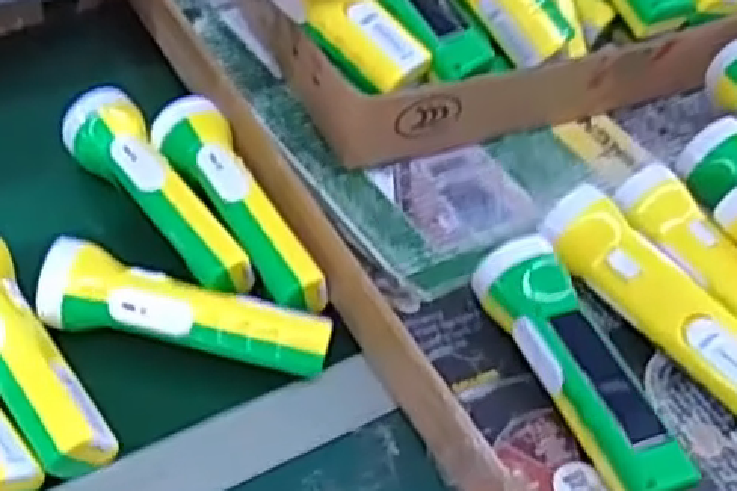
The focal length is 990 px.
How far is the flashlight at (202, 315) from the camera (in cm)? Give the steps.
Edges: (37, 279), (330, 344)
Actual size ~ 17.2 cm
Size in pixels = sqrt((330 - 37)**2 + (344 - 279)**2) = 300 px
Distance from the camera = focal length * actual size / size in pixels = 990 * 17.2 / 300 = 56.8 cm
